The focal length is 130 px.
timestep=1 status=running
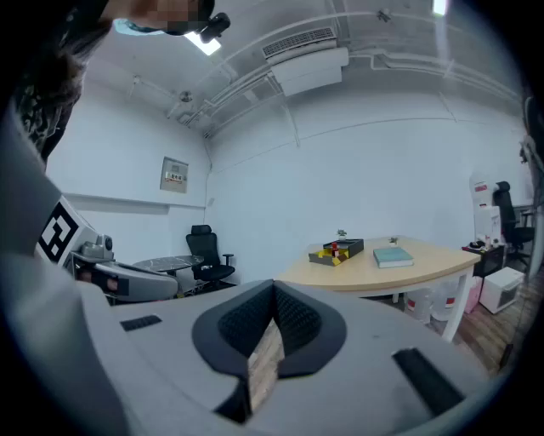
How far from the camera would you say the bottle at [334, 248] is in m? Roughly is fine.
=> About 0.7 m from the camera.
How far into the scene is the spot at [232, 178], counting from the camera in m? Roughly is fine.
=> That's 2.2 m.
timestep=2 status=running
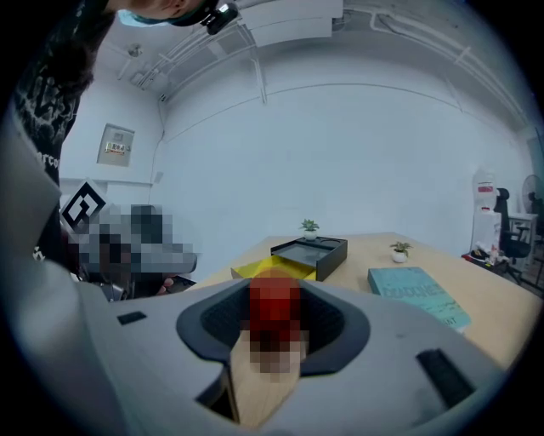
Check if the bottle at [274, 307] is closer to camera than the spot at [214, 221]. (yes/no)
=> yes
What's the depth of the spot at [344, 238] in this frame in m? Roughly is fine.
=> Its depth is about 0.8 m.
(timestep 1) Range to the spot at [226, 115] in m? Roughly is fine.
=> That's 2.2 m.
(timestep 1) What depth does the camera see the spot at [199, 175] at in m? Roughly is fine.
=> Estimated at 2.3 m.
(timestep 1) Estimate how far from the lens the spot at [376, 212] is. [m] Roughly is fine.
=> Roughly 1.2 m from the viewpoint.
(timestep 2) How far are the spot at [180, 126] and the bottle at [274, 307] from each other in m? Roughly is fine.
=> That's roughly 2.4 m.
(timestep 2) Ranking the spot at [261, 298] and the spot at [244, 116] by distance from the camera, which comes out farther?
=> The spot at [244, 116].
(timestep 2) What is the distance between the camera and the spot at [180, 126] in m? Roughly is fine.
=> Somewhere near 1.4 m.
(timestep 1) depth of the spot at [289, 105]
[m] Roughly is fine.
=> I'd estimate 1.7 m.
